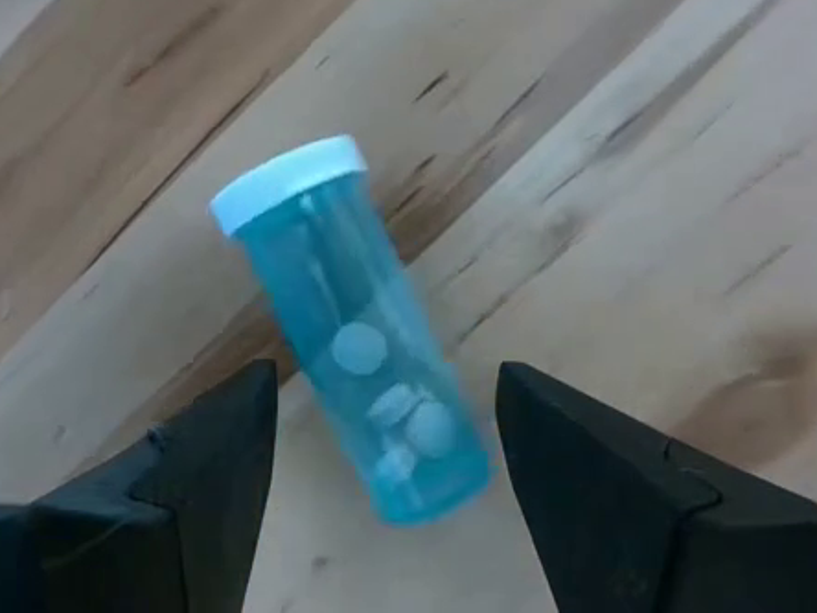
the blue bottle span across:
0.023 metres.
est. length of the blue bottle:
0.067 metres.
measured depth of the blue bottle:
0.103 metres.
